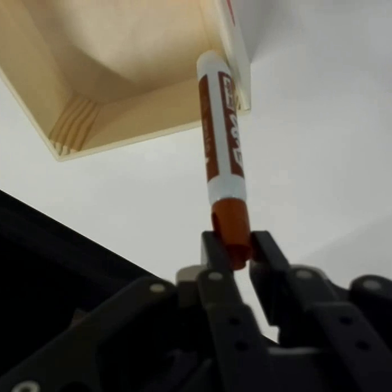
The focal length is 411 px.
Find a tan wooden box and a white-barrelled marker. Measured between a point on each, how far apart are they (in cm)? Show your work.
Tan wooden box: pixel (151, 114), depth ≈ 26.7 cm
White-barrelled marker: pixel (221, 129), depth ≈ 19.0 cm
Difference in the image plane ≈ 4.2 cm
Depth difference = 26.7 - 19.0 = 7.7 cm
Total distance = √(difference in the image plane² + depth difference²) = √(4.2² + 7.7²) = 8.8 cm
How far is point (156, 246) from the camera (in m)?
0.43
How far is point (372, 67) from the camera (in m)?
0.27
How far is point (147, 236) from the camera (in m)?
0.42
